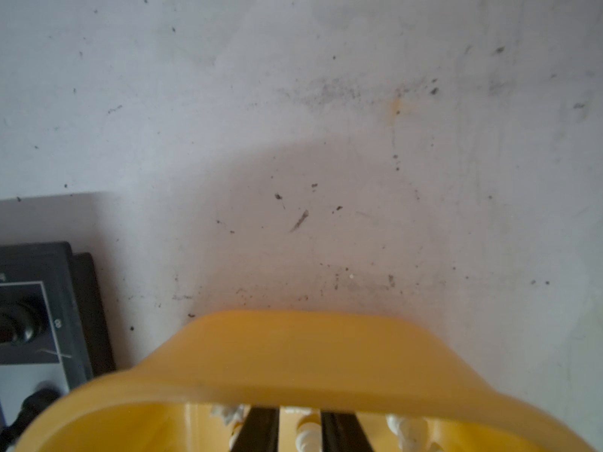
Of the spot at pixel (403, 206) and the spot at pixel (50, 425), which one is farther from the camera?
The spot at pixel (403, 206).

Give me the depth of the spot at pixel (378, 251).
About 114 millimetres.

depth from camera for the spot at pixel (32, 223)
About 122 millimetres.

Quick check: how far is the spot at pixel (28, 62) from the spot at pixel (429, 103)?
About 174 millimetres.

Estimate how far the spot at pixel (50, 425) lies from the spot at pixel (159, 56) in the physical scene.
About 124 millimetres.

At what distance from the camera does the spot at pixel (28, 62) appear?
About 114 millimetres.

